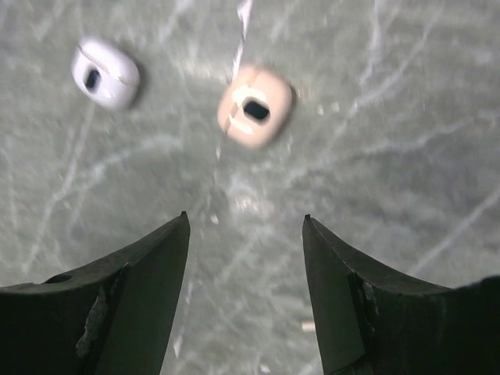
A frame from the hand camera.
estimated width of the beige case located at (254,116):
4.6 centimeters.
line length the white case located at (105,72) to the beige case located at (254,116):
12.3 centimeters.
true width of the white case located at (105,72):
5.6 centimeters.
